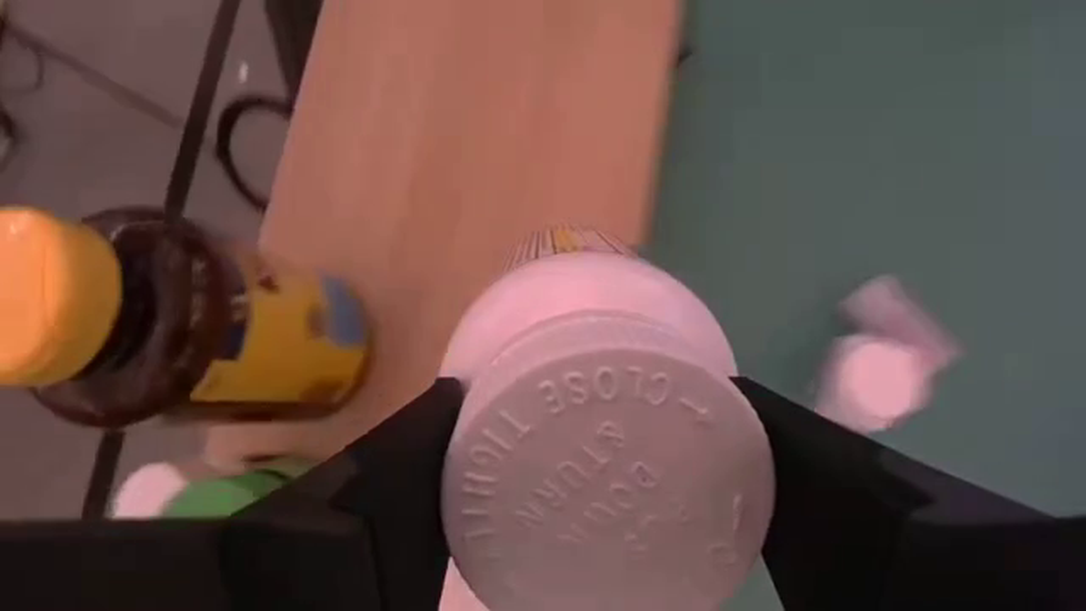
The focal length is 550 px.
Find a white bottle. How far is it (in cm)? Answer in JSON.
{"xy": [608, 499], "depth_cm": 8.0}
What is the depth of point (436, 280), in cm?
26.1
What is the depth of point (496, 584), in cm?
8.3
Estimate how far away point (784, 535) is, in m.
0.08
